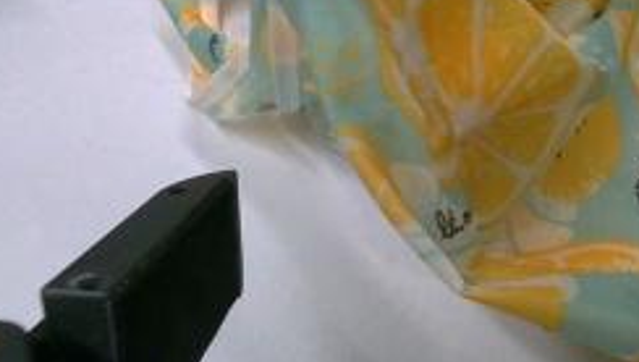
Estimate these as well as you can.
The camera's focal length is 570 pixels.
Question: What's the camera's distance to the spot at (436,289)? Use a full sentence.
Answer: The camera sees the spot at (436,289) at a depth of 16.1 cm.

Question: The spot at (373,74) to the spot at (381,135), how far? Use a full sentence.
Answer: As the crow flies, the spot at (373,74) to the spot at (381,135) is 1.5 cm.

Question: Of the two, the spot at (373,74) and the spot at (72,329), which is closest to the camera? Use a full sentence.
Answer: In the comparison between the spot at (373,74) and the spot at (72,329), the closer to the camera is the spot at (72,329).

Question: Depth of the spot at (598,224) from the viewer? Use a full sentence.
Answer: The spot at (598,224) has a depth from the camera of 15.1 cm.

Question: Nearer to camera: the spot at (268,295), or the spot at (381,135)? Use a full sentence.
Answer: Of the spot at (268,295) and the spot at (381,135), the one in front from the camera's view is the spot at (381,135).

